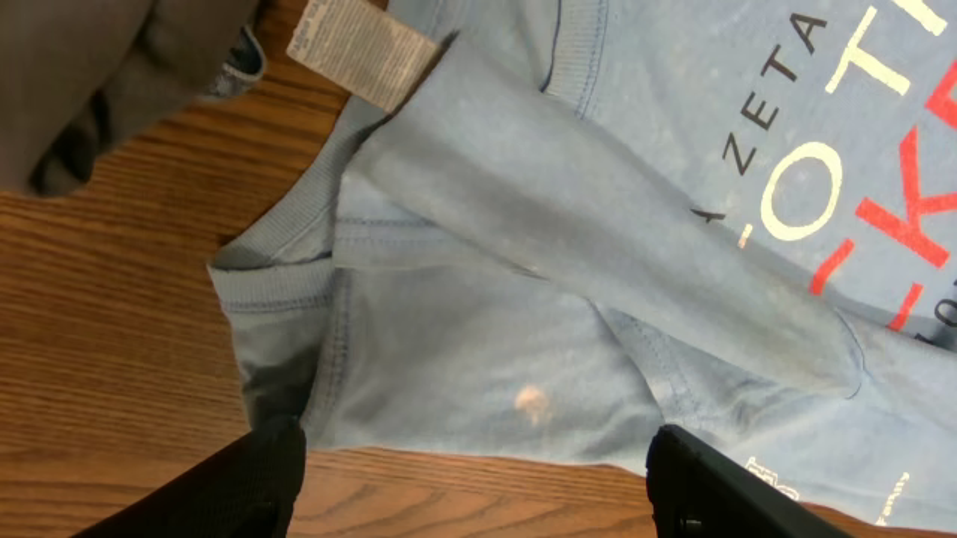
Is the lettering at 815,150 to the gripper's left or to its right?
Right.
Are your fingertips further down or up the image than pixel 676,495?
Up.
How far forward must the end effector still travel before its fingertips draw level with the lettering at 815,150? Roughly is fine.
5in.
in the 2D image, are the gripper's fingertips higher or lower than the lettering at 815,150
Lower.
